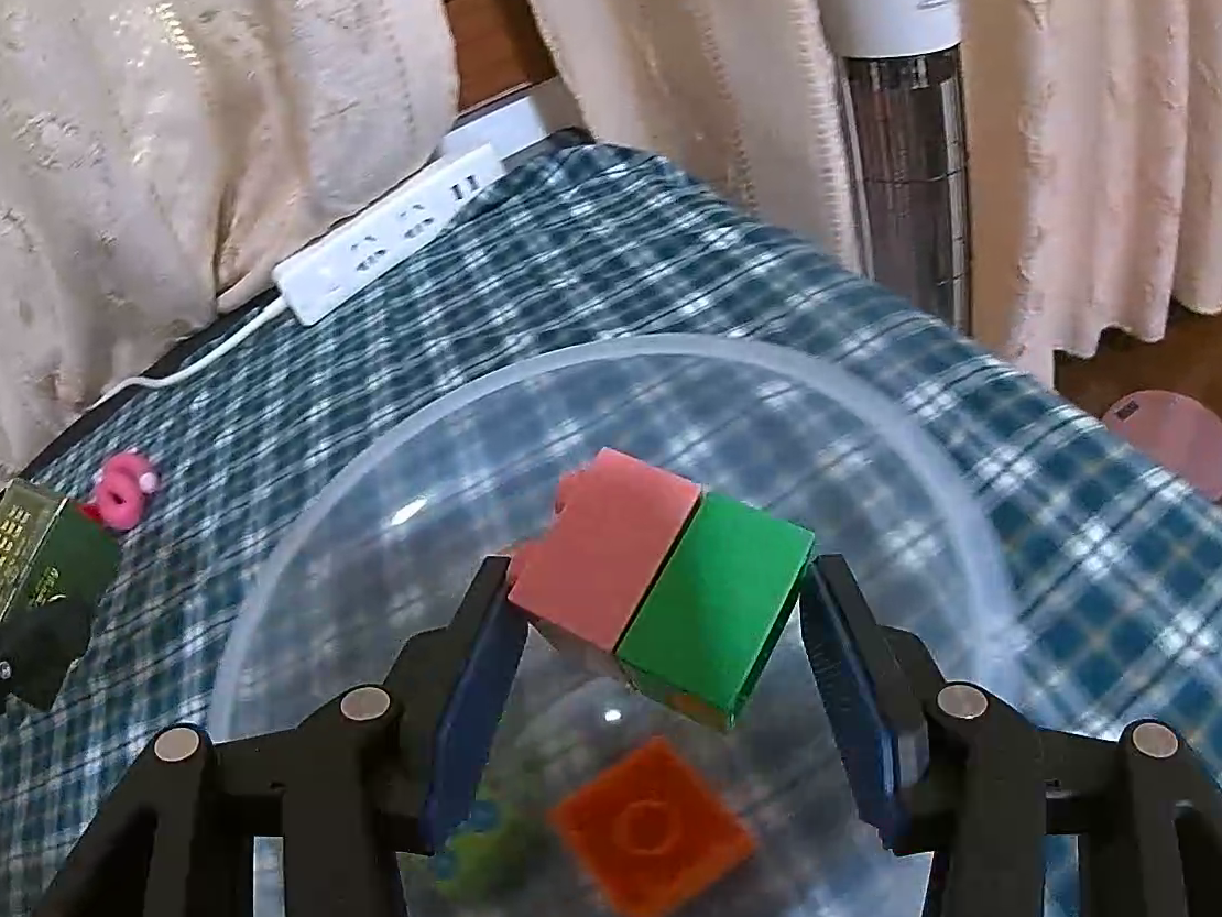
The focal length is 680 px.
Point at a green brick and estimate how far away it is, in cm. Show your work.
Location: (698, 641)
Opposite edges: (657, 578), (777, 638)
Span in the image = √((777 - 657)² + (638 - 578)²) = 134 px
Actual span ≈ 2.0 cm
Distance from the camera = focal length × actual span / span in the image = 680 × 2.0 / 134 = 10.1 cm
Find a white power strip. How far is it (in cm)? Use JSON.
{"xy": [392, 228], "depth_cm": 44.1}
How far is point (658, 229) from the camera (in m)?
0.37
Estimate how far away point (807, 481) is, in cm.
21.0
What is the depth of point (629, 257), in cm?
34.9
